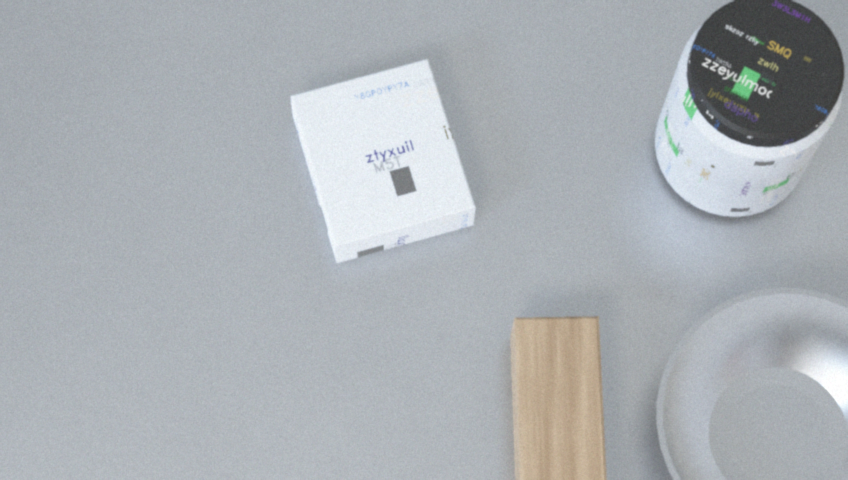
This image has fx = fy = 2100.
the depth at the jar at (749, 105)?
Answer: 945 millimetres or so.
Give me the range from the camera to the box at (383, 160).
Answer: It's 1020 millimetres away.
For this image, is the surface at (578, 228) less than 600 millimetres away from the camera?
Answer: no
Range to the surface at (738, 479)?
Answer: The camera is 1002 millimetres from the surface at (738, 479).
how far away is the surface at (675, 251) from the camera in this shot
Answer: Roughly 1040 millimetres from the viewpoint.
